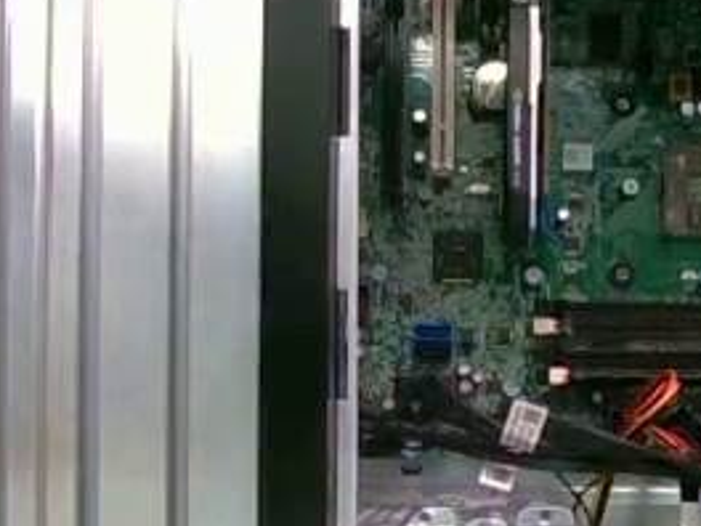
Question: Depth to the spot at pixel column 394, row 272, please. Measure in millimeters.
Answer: Around 458 millimeters.

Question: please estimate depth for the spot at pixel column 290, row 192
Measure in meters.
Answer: 0.308 meters.

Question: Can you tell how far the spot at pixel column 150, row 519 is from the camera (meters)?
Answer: Depth: 0.469 meters.

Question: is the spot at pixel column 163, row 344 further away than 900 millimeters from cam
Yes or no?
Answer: No.

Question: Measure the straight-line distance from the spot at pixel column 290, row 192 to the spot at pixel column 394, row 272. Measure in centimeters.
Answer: Best guess: 15.6 centimeters.

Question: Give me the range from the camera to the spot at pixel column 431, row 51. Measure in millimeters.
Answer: Looks like 465 millimeters.

